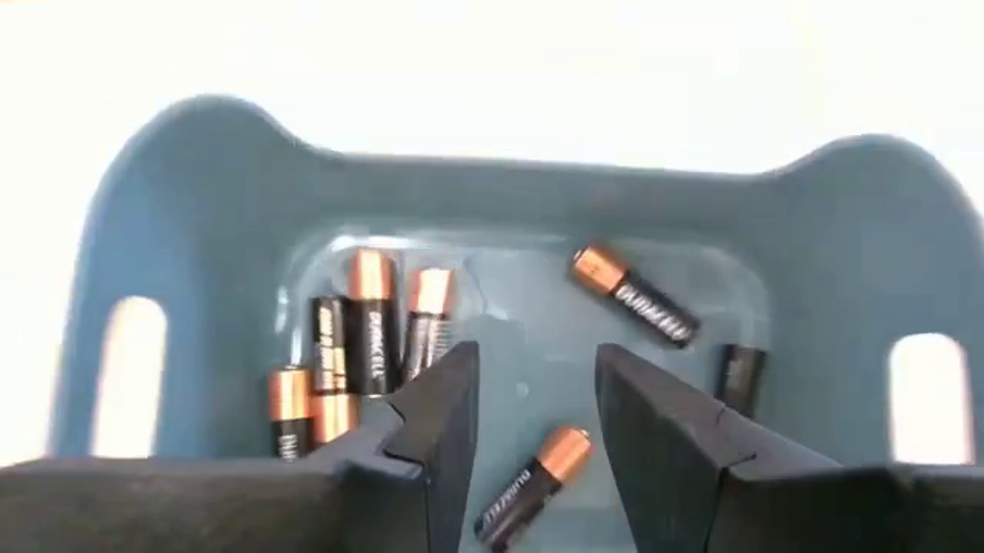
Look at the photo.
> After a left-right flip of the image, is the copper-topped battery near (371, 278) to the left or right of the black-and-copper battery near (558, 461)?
right
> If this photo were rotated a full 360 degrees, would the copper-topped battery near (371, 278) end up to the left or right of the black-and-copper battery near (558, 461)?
left
